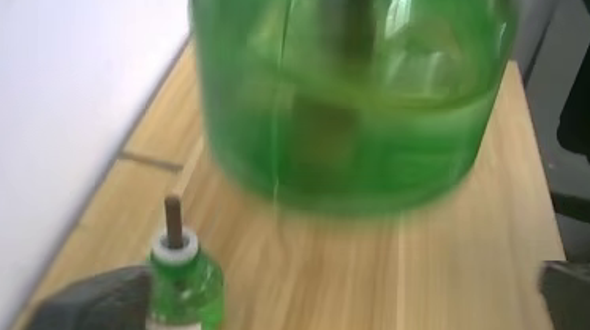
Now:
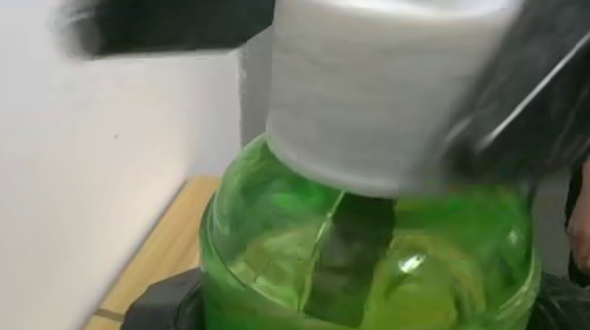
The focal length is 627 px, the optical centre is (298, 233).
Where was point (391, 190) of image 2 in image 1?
moved
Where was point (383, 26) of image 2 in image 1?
out of view
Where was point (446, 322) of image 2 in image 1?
moved
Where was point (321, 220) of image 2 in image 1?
moved
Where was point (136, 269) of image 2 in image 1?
[157, 114]
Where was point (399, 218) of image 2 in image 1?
moved
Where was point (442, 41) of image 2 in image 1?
out of view
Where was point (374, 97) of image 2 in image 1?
out of view
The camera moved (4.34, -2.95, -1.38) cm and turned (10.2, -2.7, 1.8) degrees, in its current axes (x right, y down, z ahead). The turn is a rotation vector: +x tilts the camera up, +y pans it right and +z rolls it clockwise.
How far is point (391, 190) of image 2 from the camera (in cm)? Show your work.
Match in image 1: it moved, so can't triangulate
Estimated depth ≈ 6.0 cm
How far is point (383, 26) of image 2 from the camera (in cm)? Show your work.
Match in image 1: out of view, so can't triangulate
Estimated depth ≈ 5.3 cm
